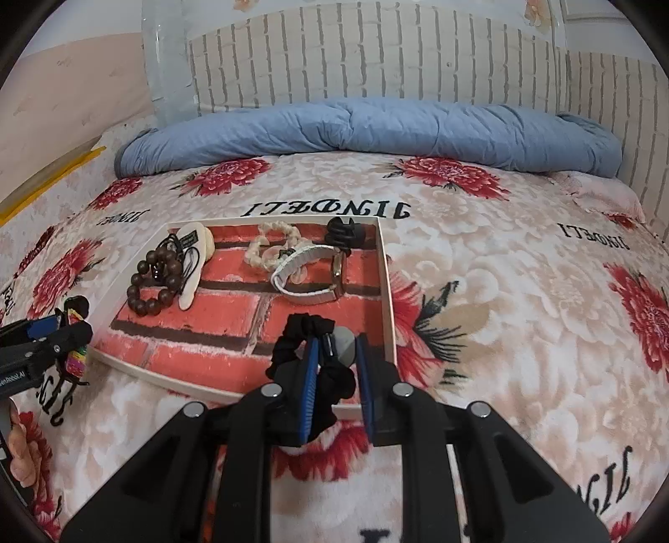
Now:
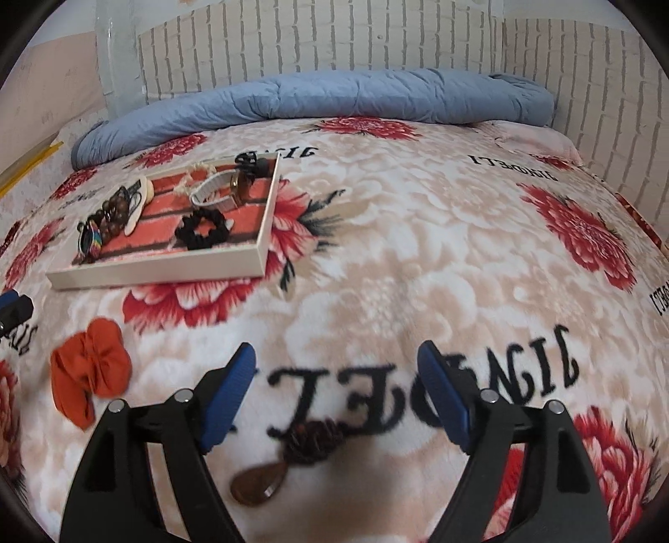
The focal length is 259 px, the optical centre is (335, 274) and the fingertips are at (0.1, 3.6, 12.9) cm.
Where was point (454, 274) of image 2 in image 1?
[566, 409]
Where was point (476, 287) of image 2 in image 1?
[579, 420]
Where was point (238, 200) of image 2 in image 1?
[338, 292]
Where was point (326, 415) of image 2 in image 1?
out of view
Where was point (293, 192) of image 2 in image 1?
[401, 280]
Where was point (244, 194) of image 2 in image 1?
[343, 280]
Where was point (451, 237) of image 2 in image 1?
[565, 360]
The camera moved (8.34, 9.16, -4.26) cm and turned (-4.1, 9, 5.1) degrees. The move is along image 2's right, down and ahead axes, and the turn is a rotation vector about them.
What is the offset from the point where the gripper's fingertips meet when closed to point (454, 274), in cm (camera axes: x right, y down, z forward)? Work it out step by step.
Match in image 1: (566, 409)
Lens distortion: too large to triangulate
Depth by eye ≈ 21.3 cm
Right of the camera ≈ 10.6 cm
Down from the camera ≈ 0.0 cm
From the fingertips = (right, down, depth) − fingertips = (10.6, 0.0, 21.3) − (0.1, 3.6, 12.9) = (10.5, -3.6, 8.4) cm
Between the fingers? no
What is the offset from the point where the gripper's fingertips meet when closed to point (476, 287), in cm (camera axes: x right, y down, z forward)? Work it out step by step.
Match in image 1: (579, 420)
Lens distortion: too large to triangulate
Depth by eye ≈ 20.2 cm
Right of the camera ≈ 12.3 cm
Down from the camera ≈ 1.1 cm
From the fingertips = (right, down, depth) − fingertips = (12.3, 1.1, 20.2) − (0.1, 3.6, 12.9) = (12.2, -2.5, 7.3) cm
Between the fingers? no
